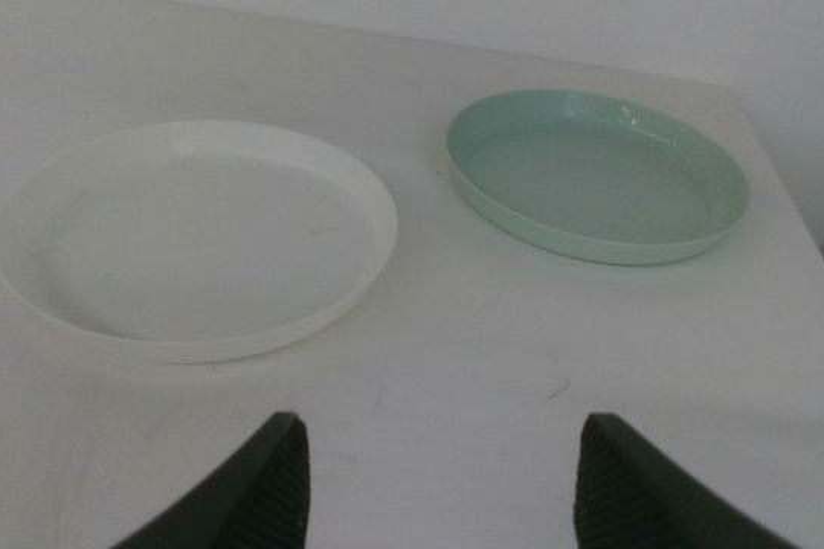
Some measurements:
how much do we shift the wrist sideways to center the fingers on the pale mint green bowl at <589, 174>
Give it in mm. right by 109 mm
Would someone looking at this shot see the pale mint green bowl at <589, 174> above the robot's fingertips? yes
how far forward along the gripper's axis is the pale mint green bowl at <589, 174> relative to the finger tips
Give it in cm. 34.4 cm
